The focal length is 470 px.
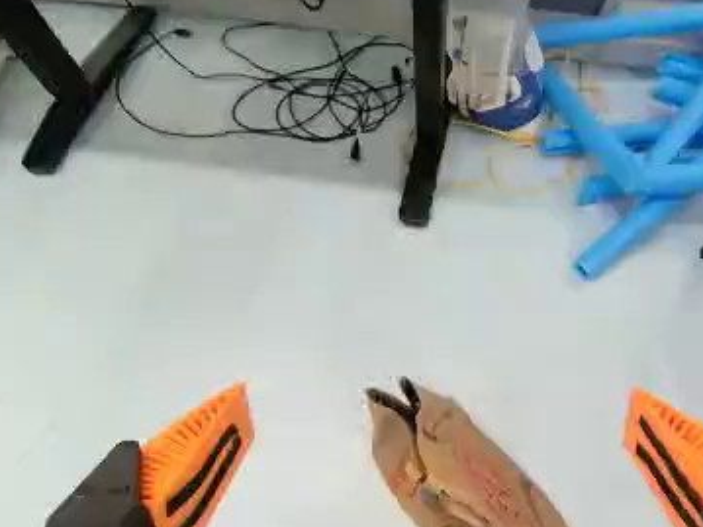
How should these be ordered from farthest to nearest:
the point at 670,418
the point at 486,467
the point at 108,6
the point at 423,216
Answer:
the point at 108,6 > the point at 423,216 > the point at 486,467 > the point at 670,418

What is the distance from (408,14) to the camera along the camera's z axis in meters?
1.290

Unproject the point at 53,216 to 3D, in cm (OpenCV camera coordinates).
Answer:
(-65.2, -9.8, 119.2)

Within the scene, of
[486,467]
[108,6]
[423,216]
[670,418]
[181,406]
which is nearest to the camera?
[670,418]

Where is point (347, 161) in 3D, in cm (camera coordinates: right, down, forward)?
(-0.2, -24.2, 117.3)

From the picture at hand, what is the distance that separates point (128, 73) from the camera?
1416 mm

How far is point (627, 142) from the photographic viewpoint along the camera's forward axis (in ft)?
3.439

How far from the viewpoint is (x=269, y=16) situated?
1.441 meters

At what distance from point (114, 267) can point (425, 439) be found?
832 mm

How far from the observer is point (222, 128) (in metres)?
1.274

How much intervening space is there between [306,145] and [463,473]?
2.946ft

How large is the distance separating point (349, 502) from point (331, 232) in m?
0.561

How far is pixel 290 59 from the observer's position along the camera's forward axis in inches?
54.25

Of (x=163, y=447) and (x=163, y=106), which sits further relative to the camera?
(x=163, y=106)

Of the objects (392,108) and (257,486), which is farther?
(392,108)

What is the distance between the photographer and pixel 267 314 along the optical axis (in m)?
0.996

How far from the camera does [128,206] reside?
118.2 cm

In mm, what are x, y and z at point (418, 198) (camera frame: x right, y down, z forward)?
(152, -142, 1045)

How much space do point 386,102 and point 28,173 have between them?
2.845 ft

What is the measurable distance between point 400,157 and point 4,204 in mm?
906

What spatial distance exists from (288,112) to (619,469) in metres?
1.116

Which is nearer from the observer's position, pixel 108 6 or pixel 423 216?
pixel 423 216

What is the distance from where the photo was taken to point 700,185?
831 millimetres
